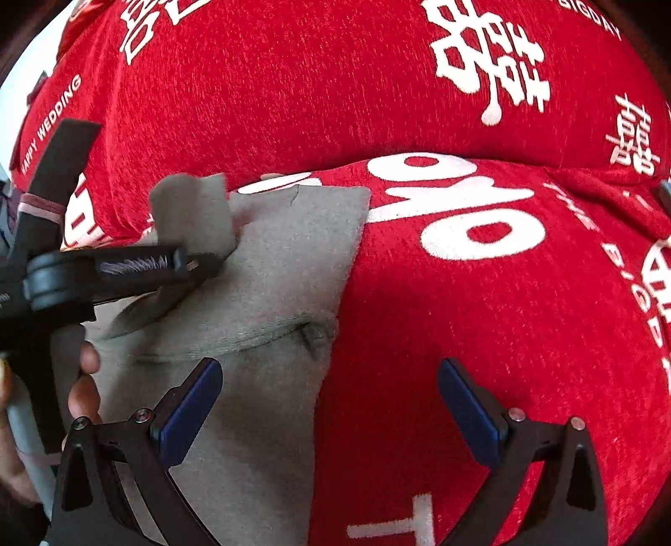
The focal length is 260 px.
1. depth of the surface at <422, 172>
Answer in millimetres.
247 mm
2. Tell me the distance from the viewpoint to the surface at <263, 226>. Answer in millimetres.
214 mm
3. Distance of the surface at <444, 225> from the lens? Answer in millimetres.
187 mm
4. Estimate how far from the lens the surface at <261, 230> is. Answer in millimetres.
209 mm
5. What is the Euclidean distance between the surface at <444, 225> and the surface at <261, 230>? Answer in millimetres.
150 mm
